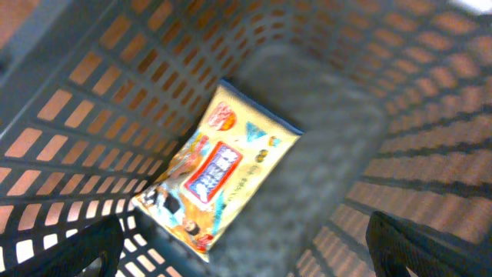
Prompt: In the approach direction, what's the distance between the fingertips and the yellow printed packet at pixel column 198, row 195?
(1) 4.8 centimetres (2) 12.2 centimetres (3) 7.7 centimetres (4) 19.4 centimetres
Response: 4

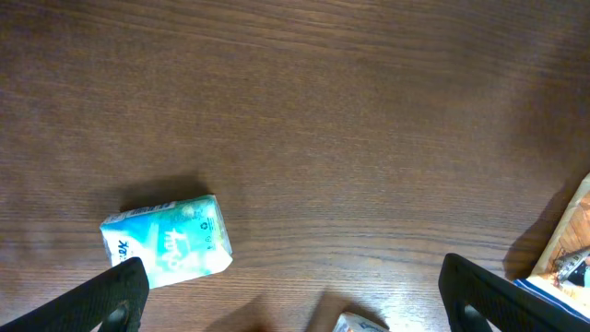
Prompt: In the approach direction, what's the distance between the fingertips and the teal packet?
(1) 8.6 centimetres (2) 1.7 centimetres (3) 2.9 centimetres (4) 5.0 centimetres
Response: 1

